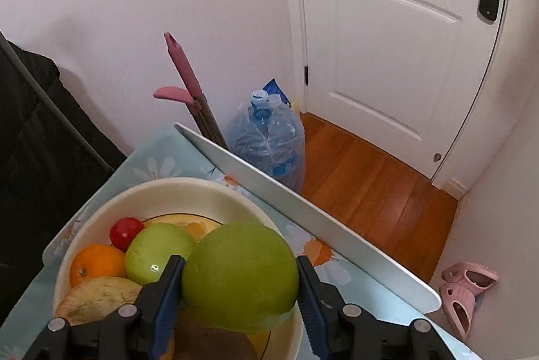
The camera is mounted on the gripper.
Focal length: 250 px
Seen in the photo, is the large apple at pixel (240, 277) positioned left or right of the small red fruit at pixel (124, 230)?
right
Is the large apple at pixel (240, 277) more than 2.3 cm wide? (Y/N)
Y
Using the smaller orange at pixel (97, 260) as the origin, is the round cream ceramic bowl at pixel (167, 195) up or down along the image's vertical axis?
up
